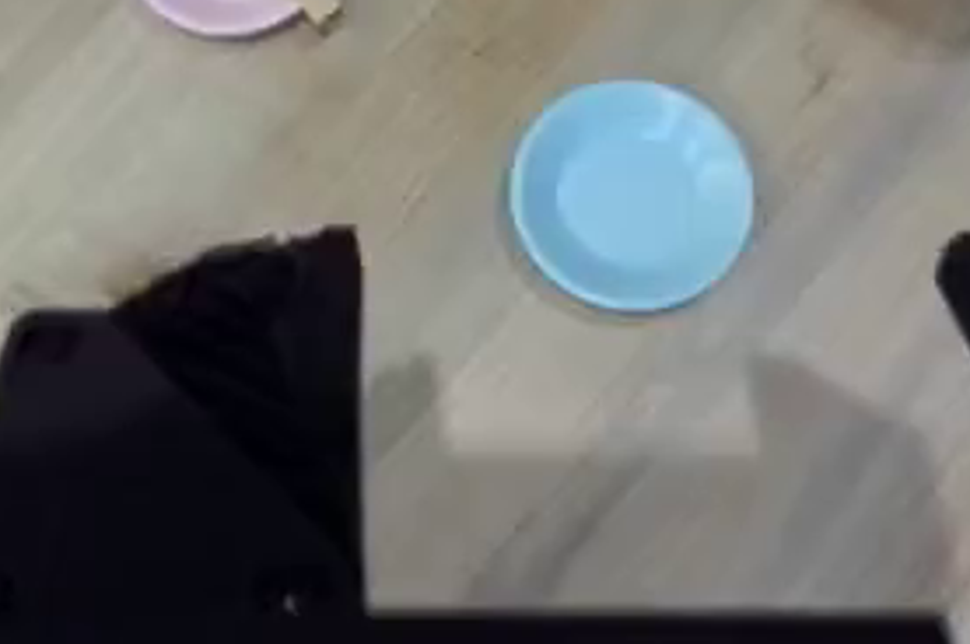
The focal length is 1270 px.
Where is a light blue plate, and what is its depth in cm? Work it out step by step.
Pixel: (635, 183)
Endpoints: (509, 196), (751, 196)
Apparent size = 751 − 509 = 242 px
Physical size ≈ 7.9 cm
Distance = focal length × physical size / apparent size = 1270 × 7.9 / 242 = 41.5 cm
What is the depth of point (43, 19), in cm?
47.0
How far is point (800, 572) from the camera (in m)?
0.39
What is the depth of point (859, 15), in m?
0.44
